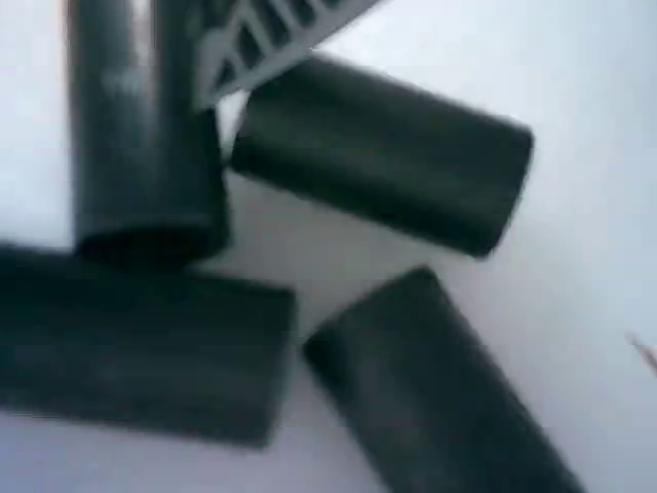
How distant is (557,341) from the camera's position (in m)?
0.173

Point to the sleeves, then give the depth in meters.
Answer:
[380,154], 0.123 meters

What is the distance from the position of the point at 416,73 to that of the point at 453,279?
7.1cm

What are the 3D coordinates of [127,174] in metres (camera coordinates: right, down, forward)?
(-0.047, -0.016, 0.112)

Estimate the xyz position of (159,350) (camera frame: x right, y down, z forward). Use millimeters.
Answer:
(-38, 26, 110)

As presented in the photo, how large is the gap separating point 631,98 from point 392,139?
87 mm

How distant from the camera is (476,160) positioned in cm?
12.4

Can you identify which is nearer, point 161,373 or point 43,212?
point 161,373

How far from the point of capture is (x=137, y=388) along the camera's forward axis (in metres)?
0.111

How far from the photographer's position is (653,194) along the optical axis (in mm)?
159

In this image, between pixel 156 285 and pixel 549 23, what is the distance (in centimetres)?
13.8

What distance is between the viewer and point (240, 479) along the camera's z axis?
0.183m

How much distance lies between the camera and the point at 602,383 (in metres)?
0.179

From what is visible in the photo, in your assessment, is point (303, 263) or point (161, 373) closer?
point (161, 373)

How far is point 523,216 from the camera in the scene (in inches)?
6.29

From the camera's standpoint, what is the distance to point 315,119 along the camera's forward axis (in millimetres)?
122
